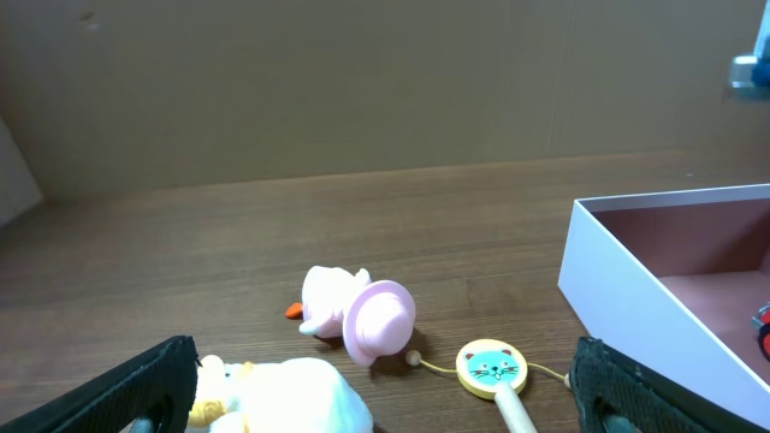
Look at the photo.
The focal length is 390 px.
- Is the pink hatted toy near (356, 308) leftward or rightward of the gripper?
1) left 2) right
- 1
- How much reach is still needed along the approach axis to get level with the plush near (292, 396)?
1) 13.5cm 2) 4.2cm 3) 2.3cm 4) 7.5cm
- 4
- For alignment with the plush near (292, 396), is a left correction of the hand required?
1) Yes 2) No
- 1
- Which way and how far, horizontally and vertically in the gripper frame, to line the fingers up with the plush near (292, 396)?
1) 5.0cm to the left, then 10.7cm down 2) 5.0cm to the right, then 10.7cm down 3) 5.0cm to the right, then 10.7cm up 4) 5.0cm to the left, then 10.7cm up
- 1
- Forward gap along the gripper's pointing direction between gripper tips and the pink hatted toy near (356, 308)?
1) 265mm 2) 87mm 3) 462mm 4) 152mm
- 4
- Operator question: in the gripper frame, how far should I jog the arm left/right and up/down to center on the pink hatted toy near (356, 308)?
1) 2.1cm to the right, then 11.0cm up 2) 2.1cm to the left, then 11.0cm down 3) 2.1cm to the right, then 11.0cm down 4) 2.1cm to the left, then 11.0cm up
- 2
